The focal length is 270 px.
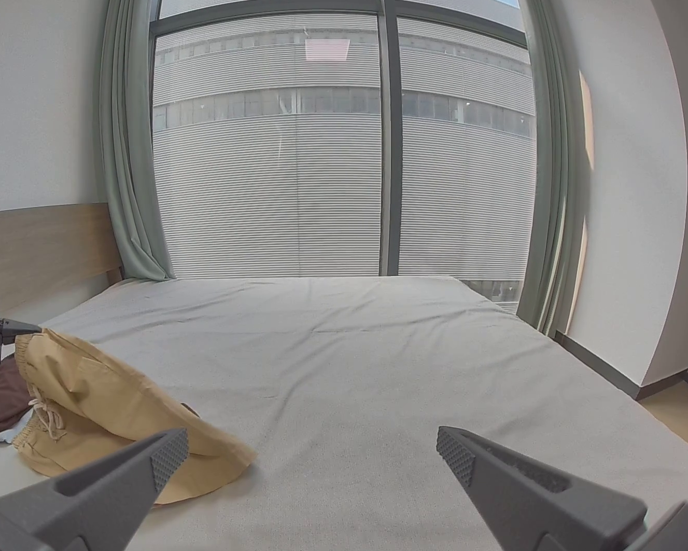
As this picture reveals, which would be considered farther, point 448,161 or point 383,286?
point 448,161

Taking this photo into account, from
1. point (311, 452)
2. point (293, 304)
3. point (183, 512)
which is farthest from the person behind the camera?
point (293, 304)

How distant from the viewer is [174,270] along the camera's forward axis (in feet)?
4.747

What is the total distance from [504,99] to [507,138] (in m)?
0.259

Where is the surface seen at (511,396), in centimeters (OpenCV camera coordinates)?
(37.1, 25.1, 50.3)

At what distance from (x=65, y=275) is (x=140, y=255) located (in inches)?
16.80

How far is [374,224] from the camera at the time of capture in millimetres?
1598

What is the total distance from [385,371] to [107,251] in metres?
1.585

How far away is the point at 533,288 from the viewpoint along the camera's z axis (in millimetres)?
1517

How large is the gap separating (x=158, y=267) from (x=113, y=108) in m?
0.953

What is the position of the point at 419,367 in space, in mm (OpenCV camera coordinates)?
(188, 219, 627)

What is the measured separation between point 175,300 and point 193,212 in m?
0.653

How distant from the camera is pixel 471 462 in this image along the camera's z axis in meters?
0.071

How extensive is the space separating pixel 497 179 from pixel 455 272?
2.060 ft

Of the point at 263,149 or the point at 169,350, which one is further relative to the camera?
the point at 263,149

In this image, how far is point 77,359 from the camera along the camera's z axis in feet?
0.994

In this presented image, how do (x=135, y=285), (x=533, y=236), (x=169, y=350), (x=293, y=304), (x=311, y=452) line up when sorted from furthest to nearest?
(x=533, y=236) > (x=135, y=285) > (x=293, y=304) > (x=169, y=350) > (x=311, y=452)

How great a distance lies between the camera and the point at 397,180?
4.640ft

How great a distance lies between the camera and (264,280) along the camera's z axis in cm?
137.6

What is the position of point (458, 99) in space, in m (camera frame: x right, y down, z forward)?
(0.692, -1.033, 1.389)

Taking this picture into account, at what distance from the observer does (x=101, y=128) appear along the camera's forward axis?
40.11 inches

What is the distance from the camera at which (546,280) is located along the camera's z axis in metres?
1.486

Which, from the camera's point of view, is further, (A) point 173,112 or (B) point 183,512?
(A) point 173,112
